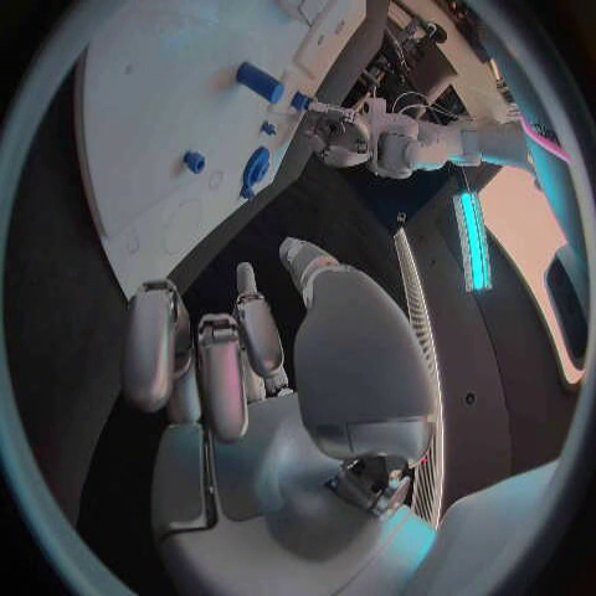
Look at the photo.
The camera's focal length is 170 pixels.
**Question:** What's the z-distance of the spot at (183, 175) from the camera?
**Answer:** around 117 millimetres

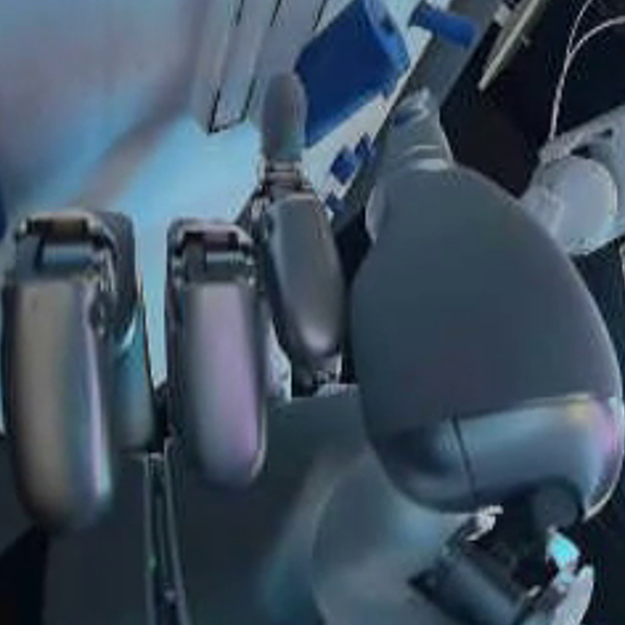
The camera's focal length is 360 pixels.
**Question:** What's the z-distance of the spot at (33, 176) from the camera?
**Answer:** around 89 millimetres

